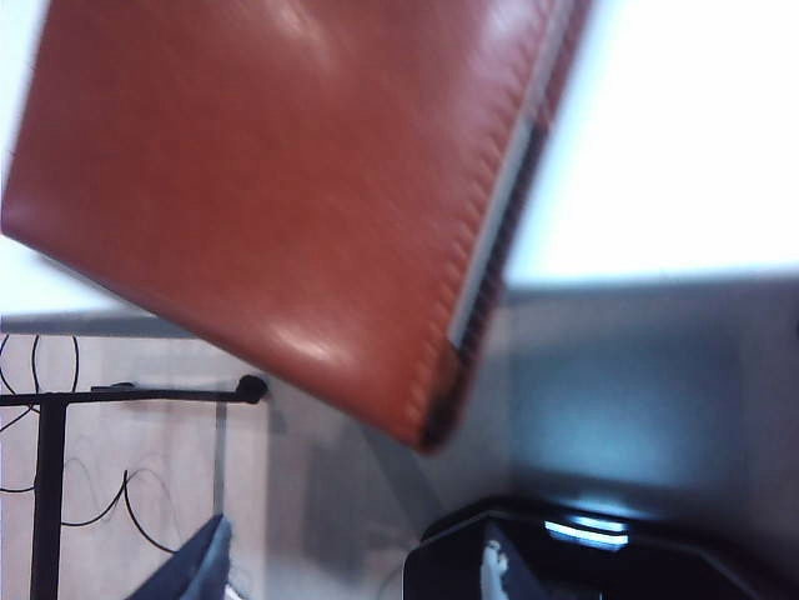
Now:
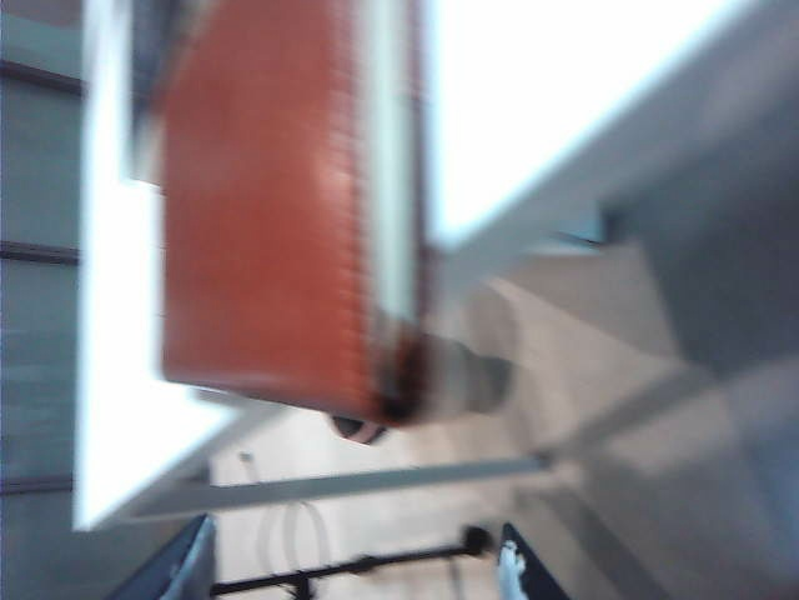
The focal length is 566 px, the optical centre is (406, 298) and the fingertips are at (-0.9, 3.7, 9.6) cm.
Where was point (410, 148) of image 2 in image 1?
[515, 175]
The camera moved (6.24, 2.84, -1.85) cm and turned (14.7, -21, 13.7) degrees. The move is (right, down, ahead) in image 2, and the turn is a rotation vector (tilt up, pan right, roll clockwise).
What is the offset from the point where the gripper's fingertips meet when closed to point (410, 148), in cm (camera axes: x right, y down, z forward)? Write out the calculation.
Match in image 1: (515, 175)
Lens distortion: small
Without the rotation = (515, 175) rotated by (-14.7, 21, -13.7) degrees = (729, 264)
Disparity in x = 729 - 410 = 319 px
Pixels from centre = 729 - 406 = 323 px
Depth = (focal length * move right - pixels from centre * move ahead) / disparity = (566 * 6.24 - 323 * (-1.85)) / 319 = (3531.84 - (-597.55)) / 319 = 4129.39 / 319 = 12.9 cm
Right of the camera = (x - centre x) * depth / focal length = (410 - 406) * 12.9 / 566 = 0.1 cm
Down from the camera = (y - centre y) * depth / focal length = (148 - 298) * 12.9 / 566 = -3.4 cm
From the fingertips = (right, down, depth) - fingertips = (0.1, -3.4, 12.9) - (-0.9, 3.7, 9.6) = (1.0, -7.1, 3.3) cm
Between the fingers? no
